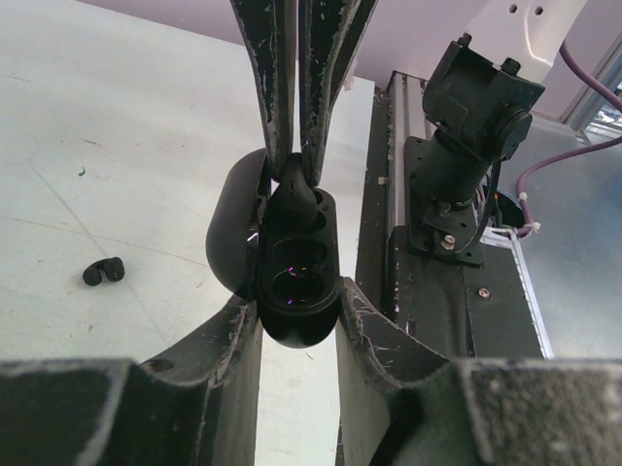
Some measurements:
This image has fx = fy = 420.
Tell me how far into the scene the point at (576, 231) sits, measured from the camera. In mm, please.

about 459 mm

Depth reading at the point at (387, 159), in mm?

about 508 mm

Please tell me the depth of the point at (615, 265) as seen from the camera. In mm, please.

about 429 mm

